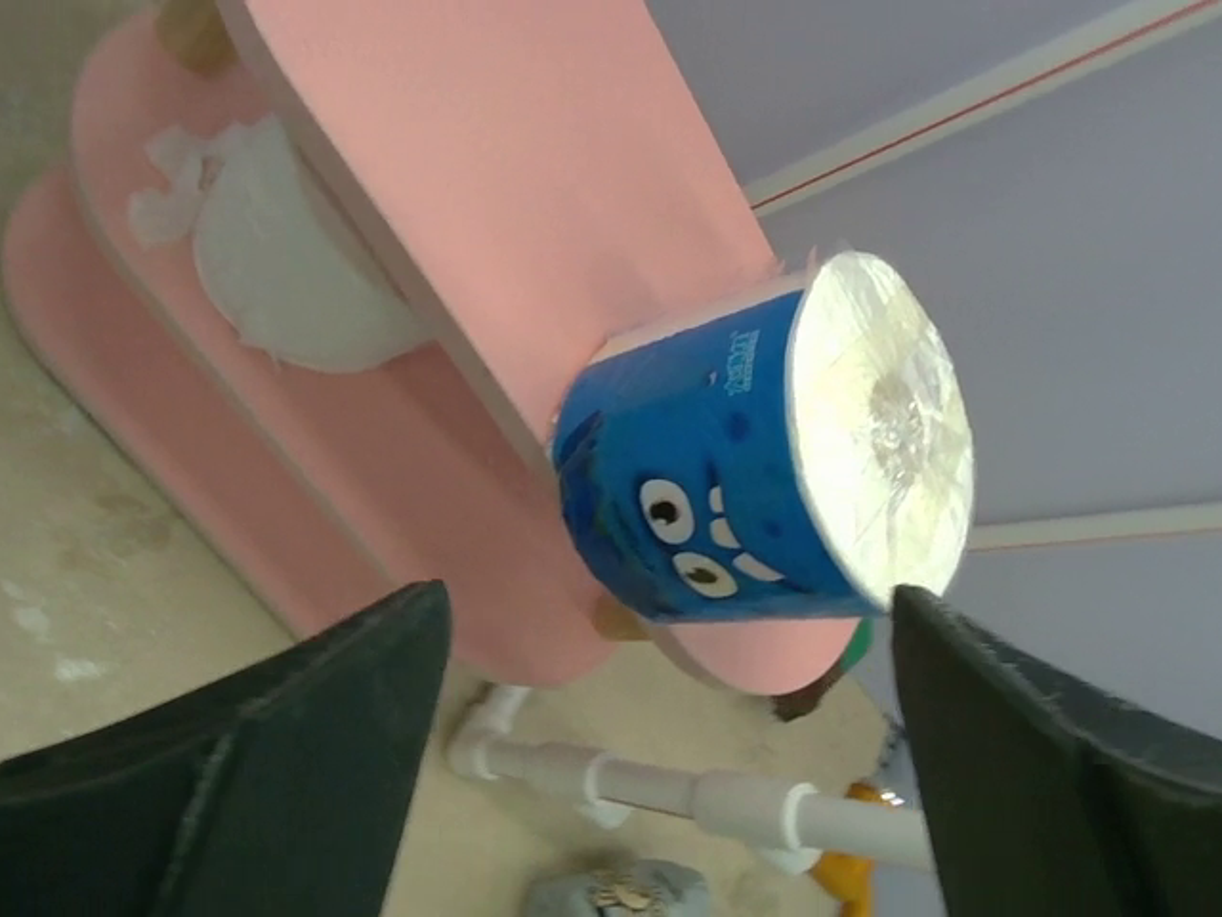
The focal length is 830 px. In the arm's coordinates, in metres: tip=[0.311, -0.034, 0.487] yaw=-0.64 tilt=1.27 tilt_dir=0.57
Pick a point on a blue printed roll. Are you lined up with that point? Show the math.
Blue printed roll: at (762, 447)
Going straight down, the gripper lands at: (40, 648)
Gap right in the picture: about 0.063 m
Gap up in the picture: about 0.047 m
Picture right, in the arm's axes = (cos(yaw), sin(yaw)) = (cos(-0.64), sin(-0.64)) = (0.802, -0.597)
Picture up, in the arm's axes = (-sin(yaw), cos(yaw)) = (0.597, 0.802)
Move = gap right * picture right + gap up * picture up = 0.063 * (0.802, -0.597) + 0.047 * (0.597, 0.802) = (0.079, 0.000) m
New position = tip + move = (0.311, -0.034) + (0.079, 0.000) = (0.390, -0.034) m
Length of the move = sqrt(0.079^2 + 0.000^2) = 0.079 m
Lined up (within 0.02 m)? 0.079 >= 0.02, so no
